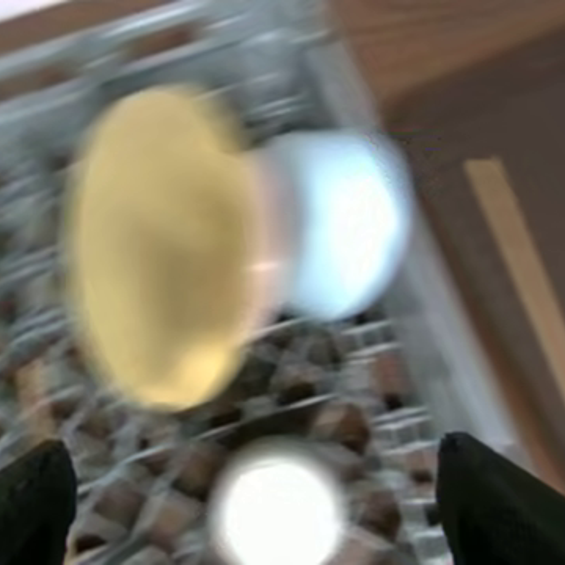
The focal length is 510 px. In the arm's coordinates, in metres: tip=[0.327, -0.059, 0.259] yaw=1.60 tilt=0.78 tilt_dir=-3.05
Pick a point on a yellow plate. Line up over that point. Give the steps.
Yellow plate: at (157, 236)
Where the gripper would land: (260, 457)
Gap right in the picture ≈ -0.053 m
Gap up in the picture ≈ 0.108 m
Picture right, in the arm's axes = (cos(yaw), sin(yaw)) = (cos(1.60), sin(1.60)) = (-0.029, 1.000)
Picture up, in the arm's axes = (-sin(yaw), cos(yaw)) = (-1.000, -0.029)
Move = gap right · picture right + gap up · picture up = -0.053 · (-0.029, 1.000) + 0.108 · (-1.000, -0.029) = (-0.106, -0.056) m
New position = tip + move = (0.327, -0.059) + (-0.106, -0.056) = (0.221, -0.115) m
Length of the move = √((-0.106)² + (-0.056)²) = 0.120 m
Lined up to begin with (within 0.02 m)? 0.120 ≥ 0.02, so no
